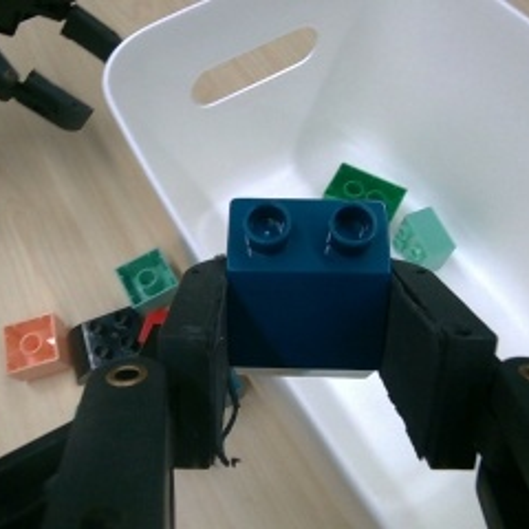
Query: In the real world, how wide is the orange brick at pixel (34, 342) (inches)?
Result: 1.4 inches
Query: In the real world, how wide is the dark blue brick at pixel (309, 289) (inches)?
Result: 1.2 inches
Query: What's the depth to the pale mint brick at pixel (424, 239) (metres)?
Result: 0.292 metres
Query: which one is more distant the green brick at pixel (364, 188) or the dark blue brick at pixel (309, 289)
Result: The green brick
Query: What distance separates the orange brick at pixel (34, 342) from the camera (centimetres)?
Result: 29.3 centimetres
